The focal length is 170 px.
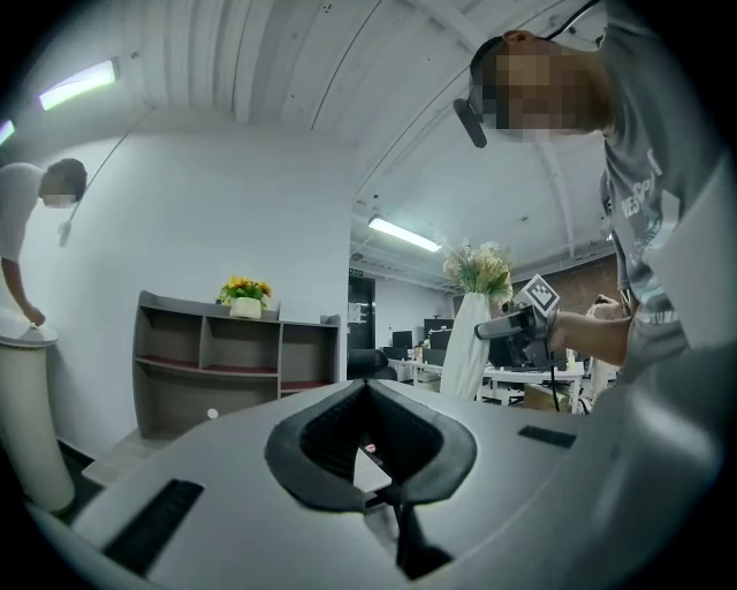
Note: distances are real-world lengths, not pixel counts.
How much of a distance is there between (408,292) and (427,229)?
2282mm

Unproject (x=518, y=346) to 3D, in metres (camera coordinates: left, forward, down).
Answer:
(-0.269, 0.246, 0.093)

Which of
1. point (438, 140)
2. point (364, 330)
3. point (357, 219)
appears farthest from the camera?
point (364, 330)

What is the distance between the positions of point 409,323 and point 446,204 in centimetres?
312.3

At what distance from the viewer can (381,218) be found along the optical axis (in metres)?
1.79

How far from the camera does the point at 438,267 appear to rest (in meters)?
4.04

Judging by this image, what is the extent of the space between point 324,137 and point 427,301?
4.73 metres

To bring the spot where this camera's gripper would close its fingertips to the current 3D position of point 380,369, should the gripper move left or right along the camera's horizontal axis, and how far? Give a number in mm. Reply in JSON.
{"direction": "right", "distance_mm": 93}

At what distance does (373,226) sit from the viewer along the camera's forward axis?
190.4 centimetres

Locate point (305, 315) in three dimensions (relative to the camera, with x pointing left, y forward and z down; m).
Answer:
(0.297, 0.803, 0.100)

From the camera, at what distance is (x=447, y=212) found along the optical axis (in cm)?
222.2

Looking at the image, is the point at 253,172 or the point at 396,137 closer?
the point at 253,172

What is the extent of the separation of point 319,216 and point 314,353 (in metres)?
0.78

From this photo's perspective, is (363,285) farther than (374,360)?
Yes

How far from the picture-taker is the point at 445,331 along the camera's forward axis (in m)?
2.51

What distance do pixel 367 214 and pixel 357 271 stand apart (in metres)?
1.43

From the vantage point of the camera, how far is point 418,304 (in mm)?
4803

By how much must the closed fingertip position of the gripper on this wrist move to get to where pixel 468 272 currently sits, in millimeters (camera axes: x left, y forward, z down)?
(-186, 197, -96)

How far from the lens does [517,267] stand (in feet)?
11.88

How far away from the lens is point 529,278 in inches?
136.99

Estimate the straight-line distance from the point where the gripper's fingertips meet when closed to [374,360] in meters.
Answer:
1.25

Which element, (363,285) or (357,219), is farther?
(363,285)

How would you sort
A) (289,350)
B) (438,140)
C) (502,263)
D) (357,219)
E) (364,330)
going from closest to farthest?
(502,263) → (289,350) → (438,140) → (357,219) → (364,330)

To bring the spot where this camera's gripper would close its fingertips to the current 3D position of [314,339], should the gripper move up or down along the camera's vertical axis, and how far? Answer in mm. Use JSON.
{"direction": "down", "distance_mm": 166}

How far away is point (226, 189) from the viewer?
2.329 ft

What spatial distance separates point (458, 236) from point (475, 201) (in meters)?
0.91

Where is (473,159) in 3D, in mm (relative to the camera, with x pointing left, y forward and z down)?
(-1089, 1350, -1385)
